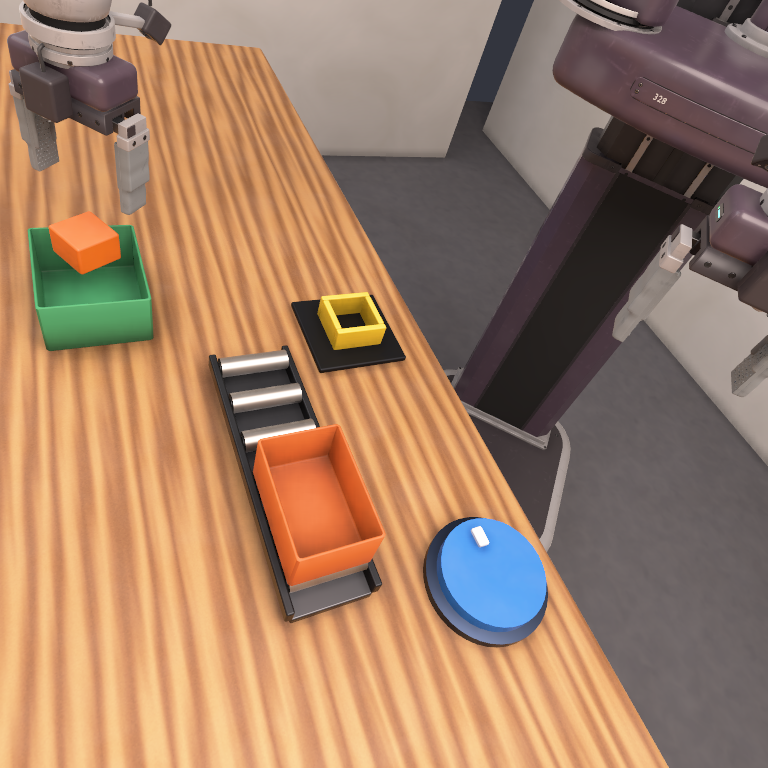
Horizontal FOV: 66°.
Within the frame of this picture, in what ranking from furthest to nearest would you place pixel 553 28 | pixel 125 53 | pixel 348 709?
pixel 553 28
pixel 125 53
pixel 348 709

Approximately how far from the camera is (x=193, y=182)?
889 millimetres

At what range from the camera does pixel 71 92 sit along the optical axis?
1.648ft

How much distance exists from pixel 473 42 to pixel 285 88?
0.770 m

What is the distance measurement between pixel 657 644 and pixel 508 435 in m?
0.628

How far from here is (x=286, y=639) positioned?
514mm

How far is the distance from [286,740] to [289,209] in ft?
2.330

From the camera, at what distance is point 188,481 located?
58.4cm

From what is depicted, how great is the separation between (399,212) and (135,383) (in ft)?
6.033

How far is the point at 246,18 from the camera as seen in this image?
6.322 feet

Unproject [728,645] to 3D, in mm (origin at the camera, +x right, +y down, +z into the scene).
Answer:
(862, 655, 1471)

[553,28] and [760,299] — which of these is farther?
[553,28]

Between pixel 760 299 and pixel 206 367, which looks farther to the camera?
pixel 206 367

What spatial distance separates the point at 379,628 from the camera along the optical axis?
0.540 meters

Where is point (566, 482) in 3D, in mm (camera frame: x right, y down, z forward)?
(518, 280, 1669)

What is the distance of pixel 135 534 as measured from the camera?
538 mm

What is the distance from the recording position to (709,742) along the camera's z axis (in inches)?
51.38

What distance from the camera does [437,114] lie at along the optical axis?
2499mm

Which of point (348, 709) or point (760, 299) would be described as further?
point (348, 709)

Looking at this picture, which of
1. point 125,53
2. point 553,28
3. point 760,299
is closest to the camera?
point 760,299

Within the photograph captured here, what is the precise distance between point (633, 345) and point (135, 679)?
205.9 centimetres

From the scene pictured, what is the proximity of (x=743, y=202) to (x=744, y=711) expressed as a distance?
4.779 ft

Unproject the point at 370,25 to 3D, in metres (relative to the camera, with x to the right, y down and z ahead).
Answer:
(-0.048, -1.280, 2.099)
